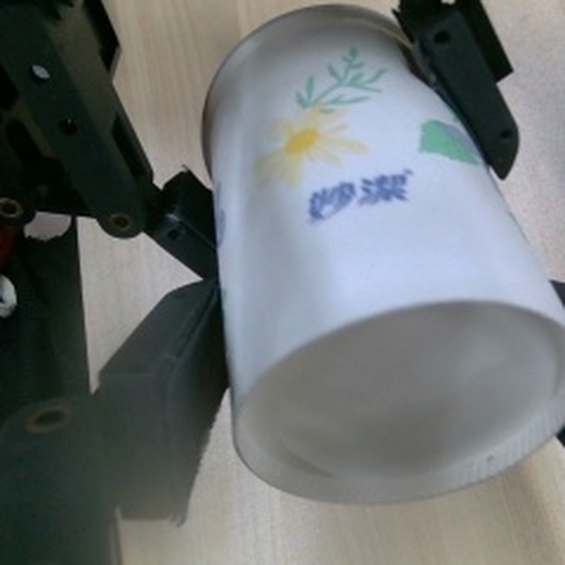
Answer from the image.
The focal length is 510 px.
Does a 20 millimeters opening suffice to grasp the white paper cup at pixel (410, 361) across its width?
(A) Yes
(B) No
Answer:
(B) No
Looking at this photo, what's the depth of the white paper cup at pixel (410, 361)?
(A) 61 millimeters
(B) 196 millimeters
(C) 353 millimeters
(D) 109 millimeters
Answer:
(A) 61 millimeters
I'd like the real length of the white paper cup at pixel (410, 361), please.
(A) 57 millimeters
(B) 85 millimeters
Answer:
(B) 85 millimeters
